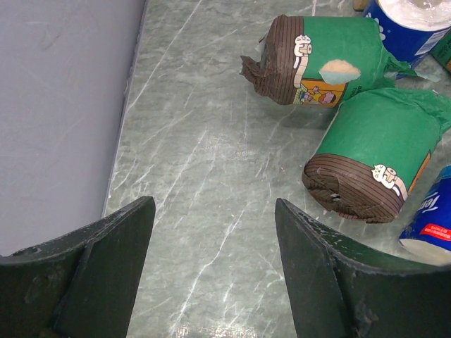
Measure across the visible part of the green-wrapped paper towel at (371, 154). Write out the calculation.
Real size: about 16.0 cm
Edge pixels: (337, 212), (411, 90)
Size in the image = sqrt((411 - 337)^2 + (212 - 90)^2) = 143 px
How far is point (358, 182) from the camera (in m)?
0.281
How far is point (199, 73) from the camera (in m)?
0.439
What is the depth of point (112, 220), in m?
0.108
